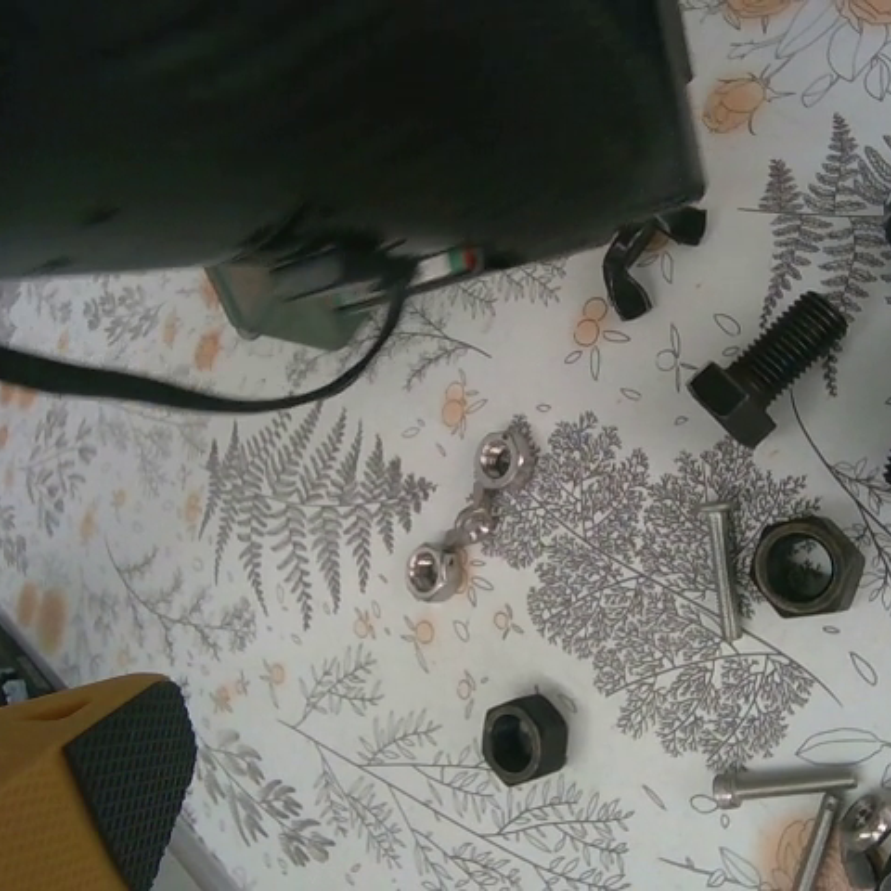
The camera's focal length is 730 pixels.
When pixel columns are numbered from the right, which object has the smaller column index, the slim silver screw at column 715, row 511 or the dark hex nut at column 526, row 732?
The slim silver screw.
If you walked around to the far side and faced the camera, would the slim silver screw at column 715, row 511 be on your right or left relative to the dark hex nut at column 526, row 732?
Left.
